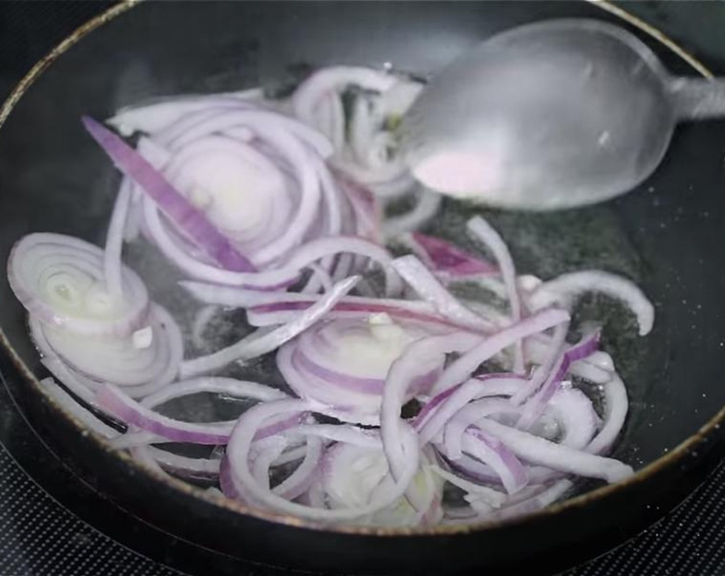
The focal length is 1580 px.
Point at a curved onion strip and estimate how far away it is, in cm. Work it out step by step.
Position in the image: (174, 425)
Edge pixels: (99, 405), (297, 424)
Size in the image = √((297 − 99)² + (424 − 405)²) = 199 px
Physical size ≈ 5.0 cm
Distance from the camera = focal length × physical size / size in the image = 1580 × 5.0 / 199 = 39.7 cm
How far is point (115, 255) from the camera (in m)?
0.429
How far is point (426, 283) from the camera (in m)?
0.435
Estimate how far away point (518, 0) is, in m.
0.472
